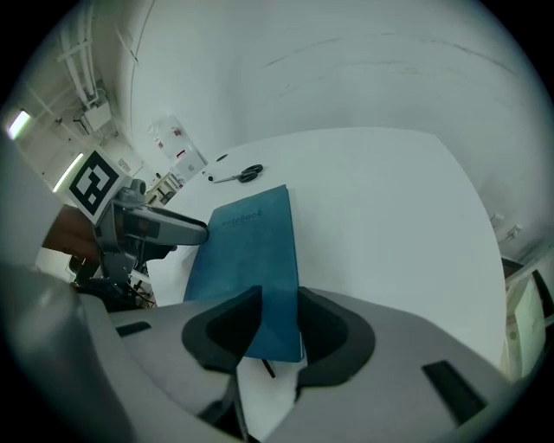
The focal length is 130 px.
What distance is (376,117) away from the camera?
1.173 ft

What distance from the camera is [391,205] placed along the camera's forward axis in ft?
0.426

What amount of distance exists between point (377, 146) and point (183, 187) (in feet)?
2.358

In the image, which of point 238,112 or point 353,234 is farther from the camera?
point 238,112

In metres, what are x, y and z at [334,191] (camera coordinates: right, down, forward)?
(0.082, -0.043, 0.177)

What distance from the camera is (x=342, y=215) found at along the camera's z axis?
14.8cm

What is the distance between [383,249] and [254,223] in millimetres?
148

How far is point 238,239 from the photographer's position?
0.156m

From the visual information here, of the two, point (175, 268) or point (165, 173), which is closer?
point (175, 268)

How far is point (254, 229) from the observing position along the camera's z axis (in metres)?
0.157

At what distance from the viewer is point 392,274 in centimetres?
9.0

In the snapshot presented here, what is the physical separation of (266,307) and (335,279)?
0.069 metres

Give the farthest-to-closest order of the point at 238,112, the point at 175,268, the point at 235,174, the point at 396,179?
the point at 238,112
the point at 235,174
the point at 175,268
the point at 396,179

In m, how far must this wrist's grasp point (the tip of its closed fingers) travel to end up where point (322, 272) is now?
0.051

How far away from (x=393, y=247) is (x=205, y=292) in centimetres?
21.3

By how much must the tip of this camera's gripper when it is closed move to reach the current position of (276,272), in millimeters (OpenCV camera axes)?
(6, -3, 16)

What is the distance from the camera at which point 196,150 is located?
3.825 feet

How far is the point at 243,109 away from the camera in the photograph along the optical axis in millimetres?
616

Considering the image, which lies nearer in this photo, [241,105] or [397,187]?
[397,187]

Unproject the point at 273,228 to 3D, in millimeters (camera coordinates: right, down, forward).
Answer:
(-6, 8, 150)

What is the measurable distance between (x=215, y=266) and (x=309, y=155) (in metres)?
0.283

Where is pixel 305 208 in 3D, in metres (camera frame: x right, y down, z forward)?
(0.038, -0.017, 0.176)

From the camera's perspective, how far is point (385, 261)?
99mm

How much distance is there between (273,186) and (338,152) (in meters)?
0.158

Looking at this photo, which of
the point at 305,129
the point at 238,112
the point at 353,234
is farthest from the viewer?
the point at 238,112

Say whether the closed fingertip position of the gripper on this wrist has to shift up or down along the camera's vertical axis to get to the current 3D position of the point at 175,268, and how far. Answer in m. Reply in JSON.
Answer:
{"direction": "down", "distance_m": 0.031}

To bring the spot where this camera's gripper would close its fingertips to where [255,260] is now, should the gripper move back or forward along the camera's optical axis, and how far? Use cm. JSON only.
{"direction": "forward", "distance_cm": 2.9}
